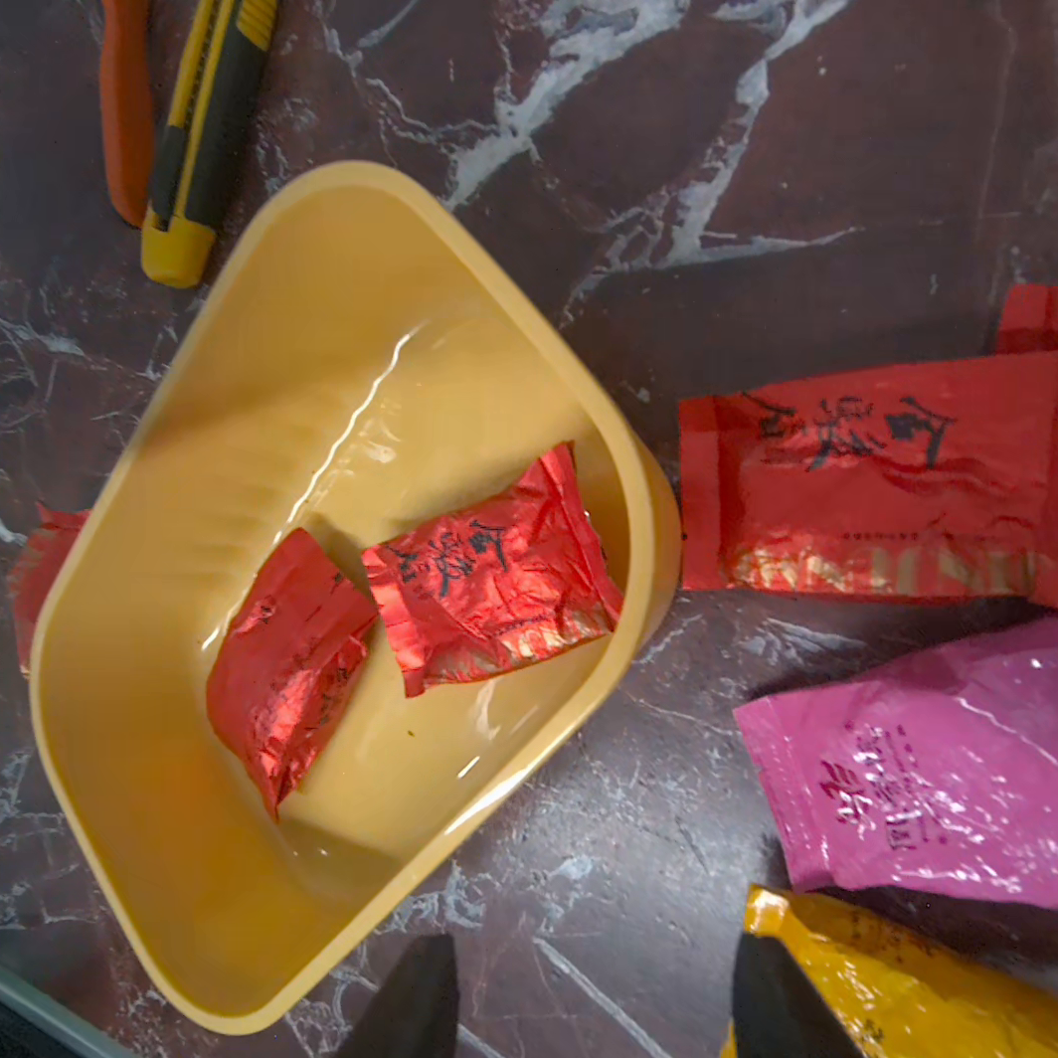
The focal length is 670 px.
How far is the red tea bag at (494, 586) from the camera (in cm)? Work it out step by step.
Physical size ≈ 4.9 cm
Opposite edges: (468, 507), (521, 666)
Size in the image = √((521 − 468)² + (666 − 507)²) = 168 px
Depth = focal length × physical size ÷ size in the image = 670 × 4.9 ÷ 168 = 19.5 cm
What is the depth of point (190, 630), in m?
0.291
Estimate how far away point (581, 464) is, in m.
0.224
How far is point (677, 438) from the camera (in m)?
0.215
